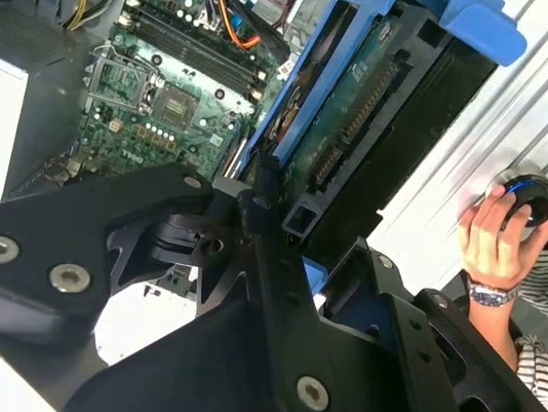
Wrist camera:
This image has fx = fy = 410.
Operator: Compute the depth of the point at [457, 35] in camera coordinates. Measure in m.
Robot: 0.099
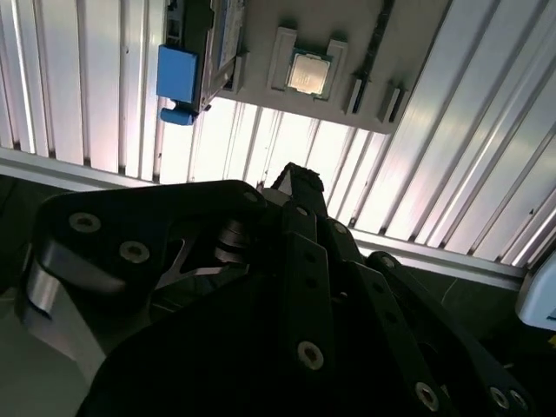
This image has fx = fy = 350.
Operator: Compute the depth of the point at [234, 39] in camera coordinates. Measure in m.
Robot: 0.272
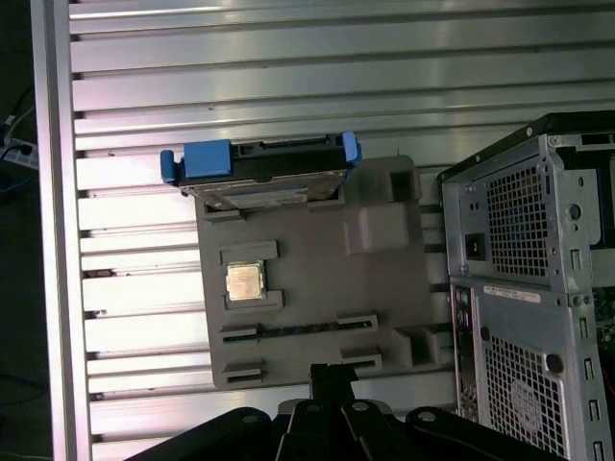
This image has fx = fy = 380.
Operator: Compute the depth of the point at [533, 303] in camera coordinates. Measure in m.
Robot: 0.237
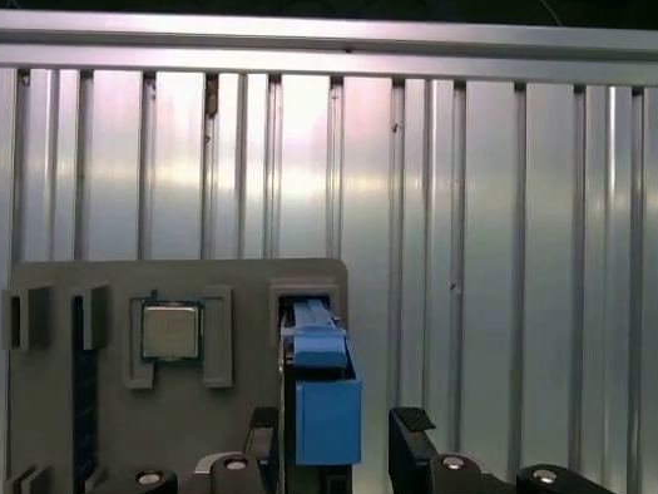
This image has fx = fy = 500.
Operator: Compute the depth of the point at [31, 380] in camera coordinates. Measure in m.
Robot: 0.296
